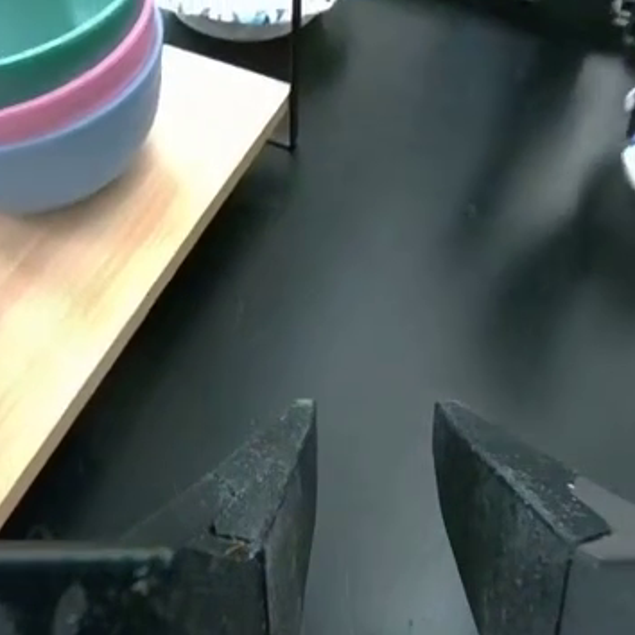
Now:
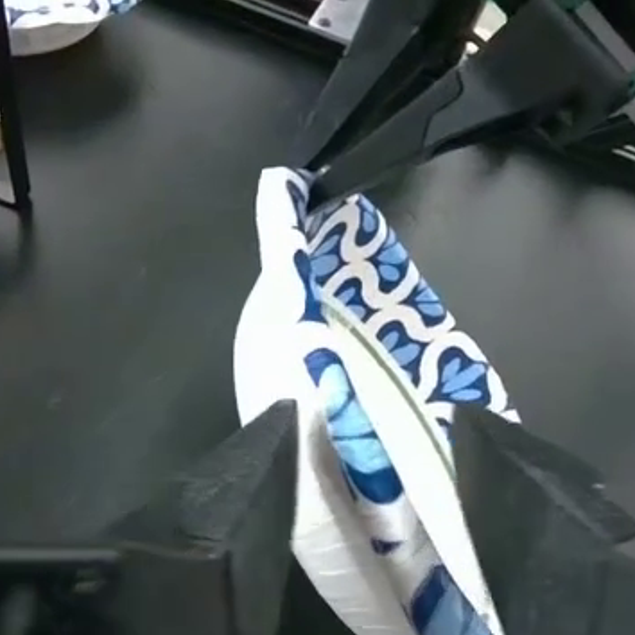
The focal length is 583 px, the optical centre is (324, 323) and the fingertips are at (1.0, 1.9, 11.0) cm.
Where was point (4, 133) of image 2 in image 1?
[290, 100]
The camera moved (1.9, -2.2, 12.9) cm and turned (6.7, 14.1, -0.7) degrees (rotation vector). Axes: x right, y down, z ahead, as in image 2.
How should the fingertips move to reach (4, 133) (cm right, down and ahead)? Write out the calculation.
Same point in image 1: (290, 100)
Lens distortion: small
Corrected for the turn = (290, 100) rotated by (-6.7, -14.1, 0.7) degrees = (147, 166)
Disparity in x = 147 − 4 = 143 px
Pixels from centre = 147 − 324 = -177 px
Depth = (focal length × move right − pixels from centre × move ahead) / disparity = (583 × 1.9 − (-177) × 12.9) / 143 = (1107.7 − (-2283.3)) / 143 = 3391 / 143 = 23.7 cm
Right of the camera = (x − centre x) × depth / focal length = (4 − 324) × 23.7 / 583 = -13.0 cm
Down from the camera = (y − centre y) × depth / focal length = (133 − 323) × 23.7 / 583 = -7.7 cm
Offset = (right, down, depth) − fingertips = (-13.0, -7.7, 23.7) − (1.0, 1.9, 11.0) = (-14.0, -9.6, 12.7) cm
Between the fingers? no
